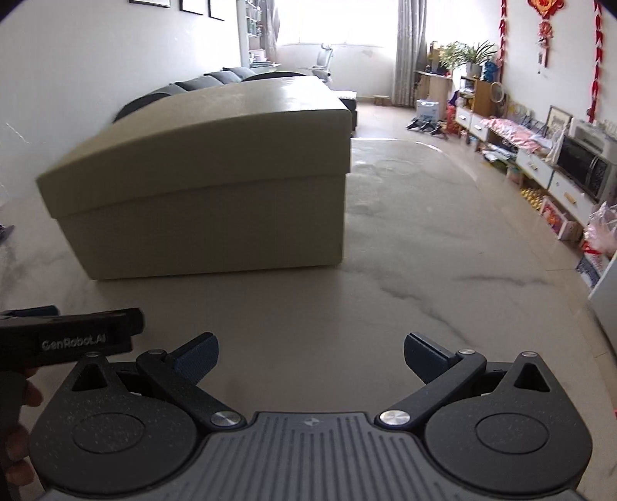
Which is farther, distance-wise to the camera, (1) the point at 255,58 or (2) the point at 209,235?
(1) the point at 255,58

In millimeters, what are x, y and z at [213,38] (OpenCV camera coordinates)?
(-946, -2228, 2029)

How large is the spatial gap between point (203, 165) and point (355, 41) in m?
4.820

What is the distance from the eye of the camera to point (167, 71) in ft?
4.666

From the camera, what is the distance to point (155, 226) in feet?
0.621

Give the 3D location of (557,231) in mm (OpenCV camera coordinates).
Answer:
(1696, -258, 1452)

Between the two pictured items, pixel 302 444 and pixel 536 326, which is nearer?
pixel 302 444

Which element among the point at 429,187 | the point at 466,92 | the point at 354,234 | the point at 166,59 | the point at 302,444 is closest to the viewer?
the point at 302,444

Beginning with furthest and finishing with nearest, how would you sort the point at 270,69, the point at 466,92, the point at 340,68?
the point at 340,68
the point at 270,69
the point at 466,92

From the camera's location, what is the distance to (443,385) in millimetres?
68

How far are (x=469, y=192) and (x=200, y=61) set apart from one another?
2.575 m

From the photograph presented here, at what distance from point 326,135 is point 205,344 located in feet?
0.419

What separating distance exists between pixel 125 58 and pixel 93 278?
5.030 ft

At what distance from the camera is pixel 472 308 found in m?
0.188

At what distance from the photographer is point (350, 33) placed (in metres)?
3.339

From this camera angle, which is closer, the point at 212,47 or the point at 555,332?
the point at 555,332

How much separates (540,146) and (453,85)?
201.6 centimetres

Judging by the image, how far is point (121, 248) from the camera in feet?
0.656

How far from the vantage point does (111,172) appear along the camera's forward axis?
15.4cm

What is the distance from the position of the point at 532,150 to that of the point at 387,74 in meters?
3.135

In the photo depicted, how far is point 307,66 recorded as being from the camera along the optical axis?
377.7 cm

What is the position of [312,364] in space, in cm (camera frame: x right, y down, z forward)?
(0.1, 5.6, 16.4)

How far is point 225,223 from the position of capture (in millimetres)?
193
